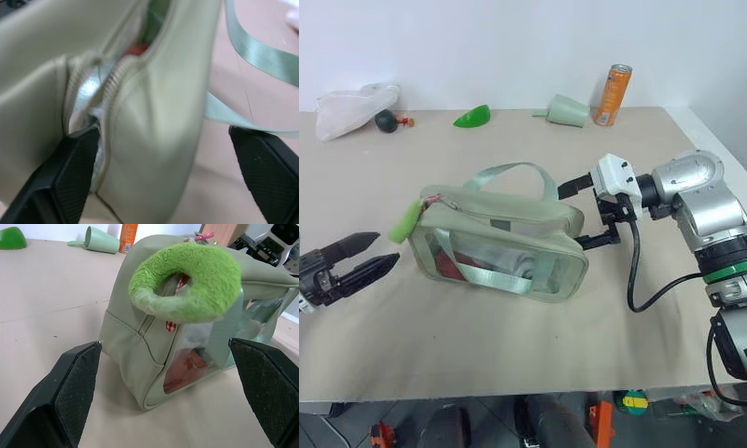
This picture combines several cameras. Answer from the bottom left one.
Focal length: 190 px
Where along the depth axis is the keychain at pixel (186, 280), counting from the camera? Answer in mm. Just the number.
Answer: 116
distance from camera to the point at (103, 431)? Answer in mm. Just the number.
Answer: 165
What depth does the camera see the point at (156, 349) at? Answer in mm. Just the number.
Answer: 143
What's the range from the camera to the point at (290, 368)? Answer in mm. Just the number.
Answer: 65
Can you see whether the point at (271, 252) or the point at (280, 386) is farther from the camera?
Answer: point at (271, 252)
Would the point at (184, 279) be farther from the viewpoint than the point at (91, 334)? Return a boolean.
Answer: False
